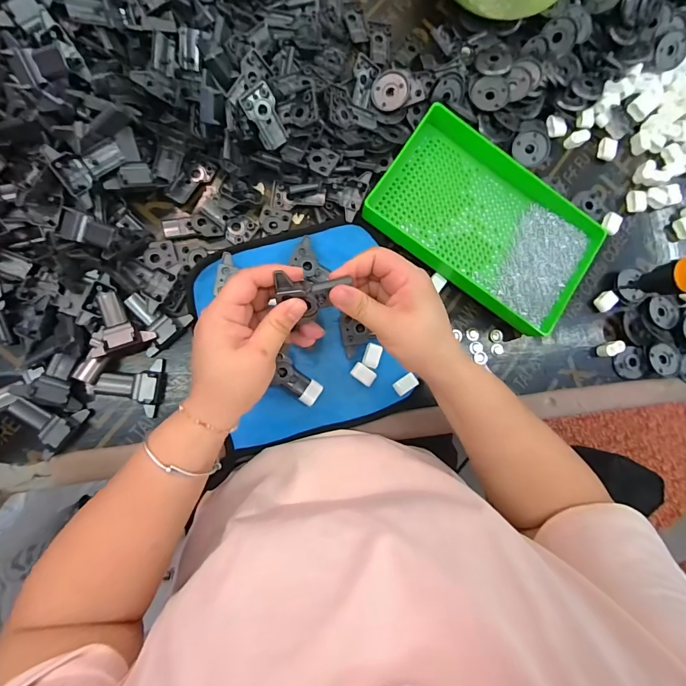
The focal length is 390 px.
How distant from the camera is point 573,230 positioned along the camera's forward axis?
1.471 feet

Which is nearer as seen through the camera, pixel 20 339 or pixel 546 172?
pixel 20 339

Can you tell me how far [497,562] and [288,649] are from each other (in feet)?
0.446

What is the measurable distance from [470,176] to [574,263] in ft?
0.507

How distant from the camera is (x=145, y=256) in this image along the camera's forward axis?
0.397 meters

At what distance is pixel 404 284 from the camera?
0.294 meters

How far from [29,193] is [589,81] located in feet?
2.044

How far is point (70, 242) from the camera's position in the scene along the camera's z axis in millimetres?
360

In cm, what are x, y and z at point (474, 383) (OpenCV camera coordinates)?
(10.4, 3.2, 30.8)

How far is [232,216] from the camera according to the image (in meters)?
0.418

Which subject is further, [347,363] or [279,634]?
[347,363]

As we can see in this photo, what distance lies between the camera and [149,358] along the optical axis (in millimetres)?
399

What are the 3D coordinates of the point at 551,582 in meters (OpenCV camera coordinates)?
(0.129, 0.148, 0.239)

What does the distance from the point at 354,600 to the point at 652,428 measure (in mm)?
811

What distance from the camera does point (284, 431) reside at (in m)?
0.410

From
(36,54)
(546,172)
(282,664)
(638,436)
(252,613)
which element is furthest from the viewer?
(638,436)

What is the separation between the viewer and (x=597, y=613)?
0.223 meters

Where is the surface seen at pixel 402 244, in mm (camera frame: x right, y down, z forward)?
(66, -110, 431)

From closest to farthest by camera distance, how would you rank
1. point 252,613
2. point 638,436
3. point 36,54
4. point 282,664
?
point 282,664, point 252,613, point 36,54, point 638,436

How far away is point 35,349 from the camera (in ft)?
1.242

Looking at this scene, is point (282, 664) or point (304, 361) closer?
point (282, 664)

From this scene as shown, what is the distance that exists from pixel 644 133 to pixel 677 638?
54.6cm

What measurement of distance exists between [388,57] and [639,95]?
12.84 inches
